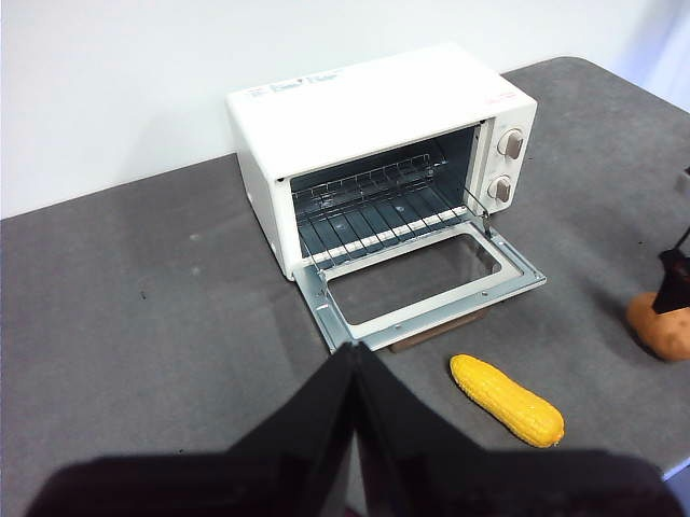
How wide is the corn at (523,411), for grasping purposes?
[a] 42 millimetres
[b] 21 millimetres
[a] 42 millimetres
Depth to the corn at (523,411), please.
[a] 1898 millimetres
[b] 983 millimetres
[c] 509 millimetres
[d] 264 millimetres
[c] 509 millimetres
